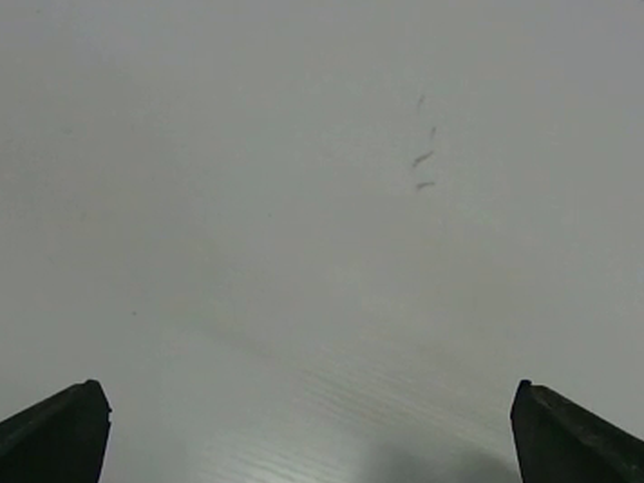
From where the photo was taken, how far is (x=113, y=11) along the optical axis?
421 mm

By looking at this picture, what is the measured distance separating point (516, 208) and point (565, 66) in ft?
0.41

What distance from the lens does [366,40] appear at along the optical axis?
464 millimetres

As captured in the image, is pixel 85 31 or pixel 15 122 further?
pixel 85 31

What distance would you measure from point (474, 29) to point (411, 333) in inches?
8.71

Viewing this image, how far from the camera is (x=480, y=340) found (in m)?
0.42

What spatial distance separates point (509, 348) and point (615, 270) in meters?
0.10

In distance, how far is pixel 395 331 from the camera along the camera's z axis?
0.40m

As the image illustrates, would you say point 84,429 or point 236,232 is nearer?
point 84,429

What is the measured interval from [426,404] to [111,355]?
0.566ft

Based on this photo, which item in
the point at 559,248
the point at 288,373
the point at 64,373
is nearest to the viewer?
the point at 64,373

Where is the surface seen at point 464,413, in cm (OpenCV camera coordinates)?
(8.2, 9.9, 39.8)

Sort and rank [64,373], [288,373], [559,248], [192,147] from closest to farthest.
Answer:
[64,373] < [288,373] < [192,147] < [559,248]

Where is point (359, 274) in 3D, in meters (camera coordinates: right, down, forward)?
(0.022, 0.019, 0.409)

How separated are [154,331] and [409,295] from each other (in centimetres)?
14.6

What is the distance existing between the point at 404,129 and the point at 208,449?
8.97 inches

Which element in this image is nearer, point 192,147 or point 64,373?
point 64,373

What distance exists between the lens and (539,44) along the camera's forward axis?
506 millimetres

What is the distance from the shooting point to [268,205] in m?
0.41

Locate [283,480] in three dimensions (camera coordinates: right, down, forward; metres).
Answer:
(-0.020, 0.124, 0.357)

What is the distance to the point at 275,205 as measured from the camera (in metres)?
0.41

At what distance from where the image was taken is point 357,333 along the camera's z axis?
39.6cm

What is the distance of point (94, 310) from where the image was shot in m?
0.36
